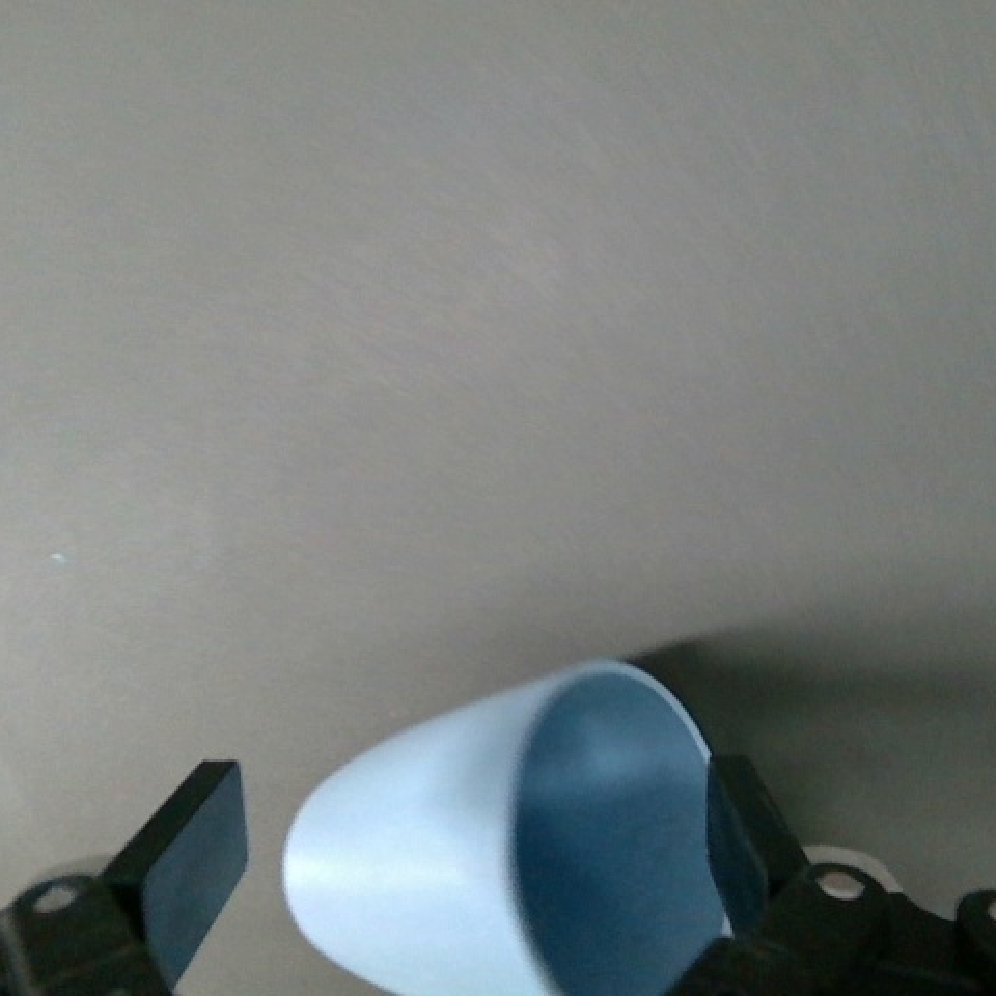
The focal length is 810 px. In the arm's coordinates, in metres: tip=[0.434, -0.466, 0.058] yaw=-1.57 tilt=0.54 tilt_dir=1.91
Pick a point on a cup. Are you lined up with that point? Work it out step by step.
Cup: pixel (586, 901)
Going straight down, the gripper lands at: (478, 811)
Offset right in the picture ~ 0.012 m
Offset up in the picture ~ -0.039 m
Picture right, in the arm's axes = (cos(yaw), sin(yaw)) = (cos(-1.57), sin(-1.57)) = (0.001, -1.000)
Picture up, in the arm's axes = (-sin(yaw), cos(yaw)) = (1.000, 0.001)
Move = offset right * picture right + offset up * picture up = 0.012 * (0.001, -1.000) + (-0.039) * (1.000, 0.001) = (-0.039, -0.012) m
New position = tip + move = (0.434, -0.466) + (-0.039, -0.012) = (0.395, -0.478) m
Length of the move = sqrt((-0.039)**2 + (-0.012)**2) = 0.041 m
Lined up (within 0.02 m)? 0.041 >= 0.02, so no
